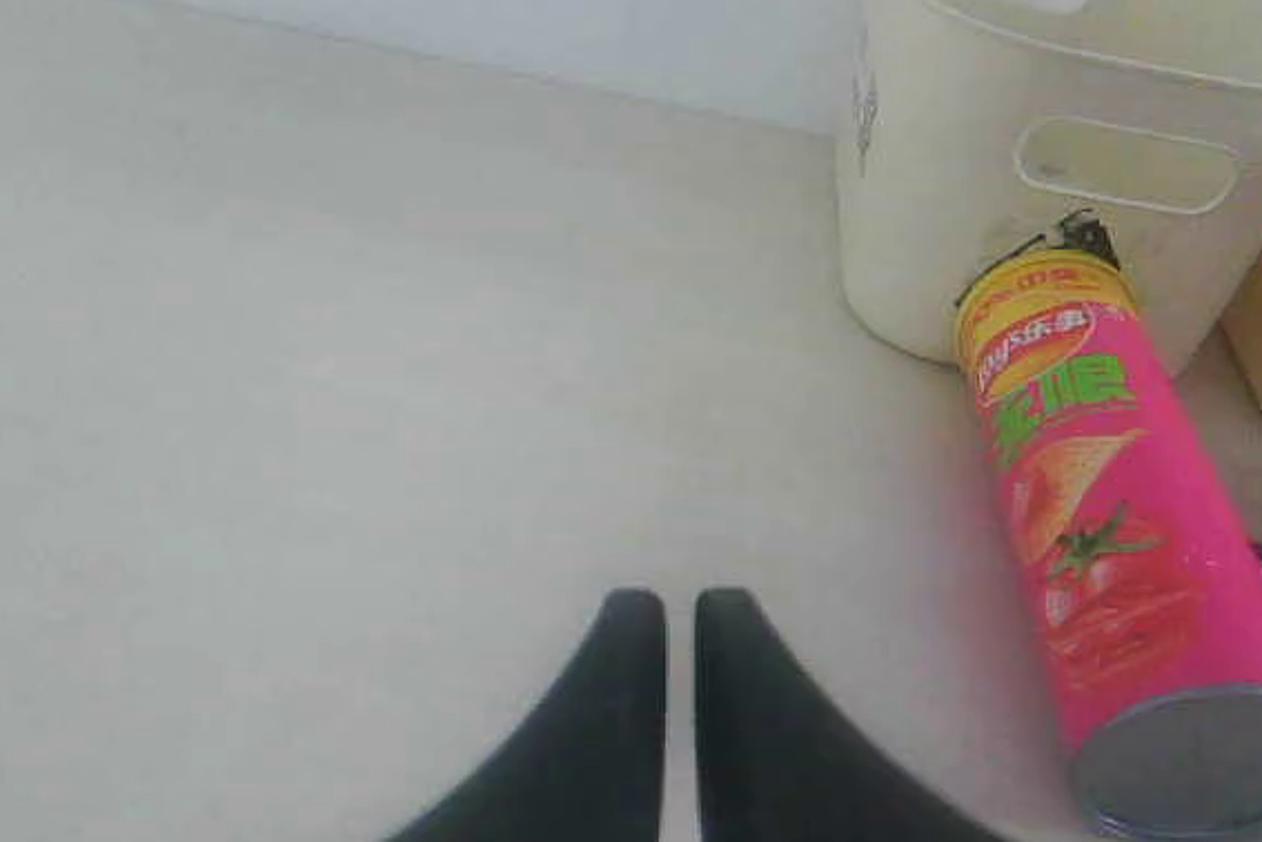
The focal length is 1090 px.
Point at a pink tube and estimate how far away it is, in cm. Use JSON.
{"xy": [1113, 533], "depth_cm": 30.5}
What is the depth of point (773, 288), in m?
0.507
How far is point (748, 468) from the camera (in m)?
0.403
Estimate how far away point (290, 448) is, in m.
0.373
